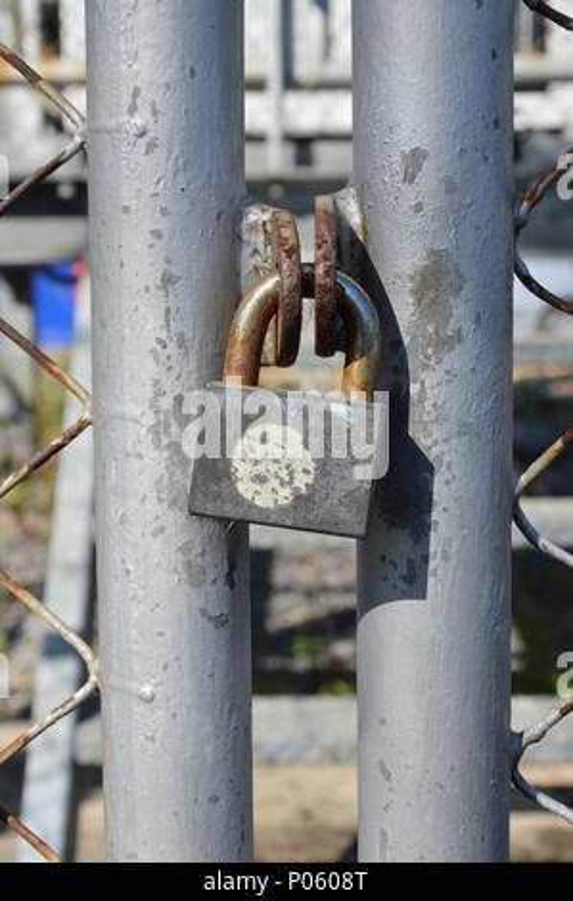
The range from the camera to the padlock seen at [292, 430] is 55.3 cm.
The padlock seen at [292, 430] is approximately 6.0 cm in width.
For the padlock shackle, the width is 4.8 cm.
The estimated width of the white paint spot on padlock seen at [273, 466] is 2.7 cm.
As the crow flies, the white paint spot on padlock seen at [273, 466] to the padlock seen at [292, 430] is 1.3 cm.
